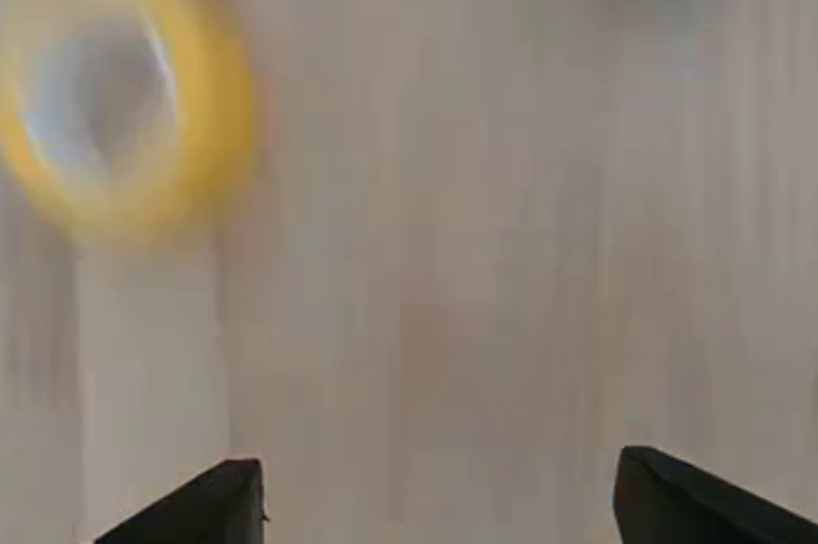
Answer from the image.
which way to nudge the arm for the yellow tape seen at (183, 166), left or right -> left
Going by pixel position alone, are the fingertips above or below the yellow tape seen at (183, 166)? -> below
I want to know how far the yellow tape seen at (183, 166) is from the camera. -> 17.7 cm
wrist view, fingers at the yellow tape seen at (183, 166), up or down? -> up
